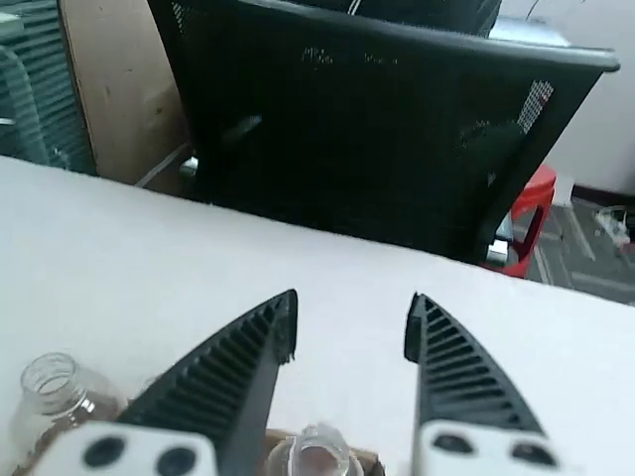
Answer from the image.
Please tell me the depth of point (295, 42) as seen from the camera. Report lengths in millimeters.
It's roughly 418 mm from the lens.
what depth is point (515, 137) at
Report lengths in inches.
It's about 18.8 in away.
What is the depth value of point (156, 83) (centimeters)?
118.6 cm from the camera.
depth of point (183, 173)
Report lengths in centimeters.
69.3 cm, roughly.
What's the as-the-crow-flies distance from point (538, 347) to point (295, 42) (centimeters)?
Approximately 33.7 cm.
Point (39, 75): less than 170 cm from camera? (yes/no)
Yes
